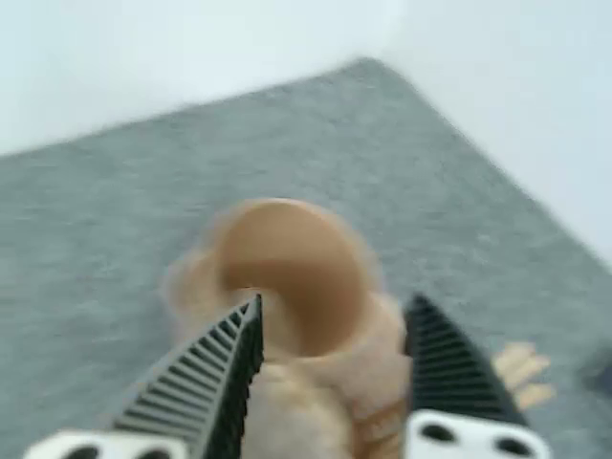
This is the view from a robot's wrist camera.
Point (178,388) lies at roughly 8 cm from the camera.
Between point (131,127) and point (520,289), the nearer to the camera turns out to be point (131,127).
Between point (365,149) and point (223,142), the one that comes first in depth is point (223,142).
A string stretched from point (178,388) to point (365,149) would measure 33 cm.
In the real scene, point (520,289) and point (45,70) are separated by 42 cm, point to point.
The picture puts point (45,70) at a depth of 29 cm.
